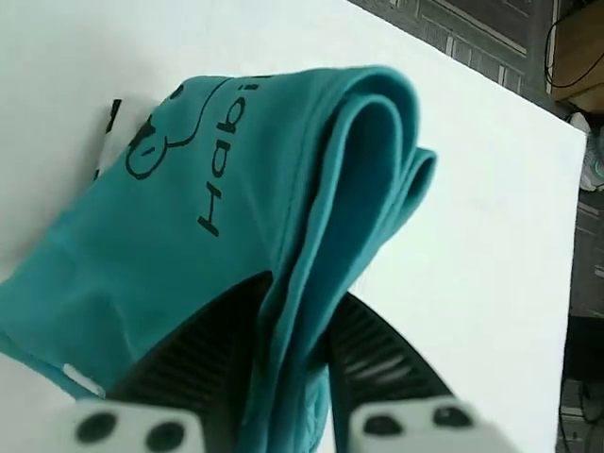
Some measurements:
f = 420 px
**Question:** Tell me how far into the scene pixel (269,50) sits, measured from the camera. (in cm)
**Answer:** ~30.8 centimeters

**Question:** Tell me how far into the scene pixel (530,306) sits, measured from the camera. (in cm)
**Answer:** ~38.0 centimeters

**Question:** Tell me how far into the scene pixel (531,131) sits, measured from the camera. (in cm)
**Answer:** ~40.6 centimeters

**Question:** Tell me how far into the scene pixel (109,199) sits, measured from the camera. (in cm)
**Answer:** ~21.3 centimeters

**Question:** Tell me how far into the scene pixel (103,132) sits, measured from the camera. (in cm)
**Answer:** ~25.6 centimeters

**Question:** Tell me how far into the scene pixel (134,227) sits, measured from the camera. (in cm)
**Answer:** ~20.2 centimeters

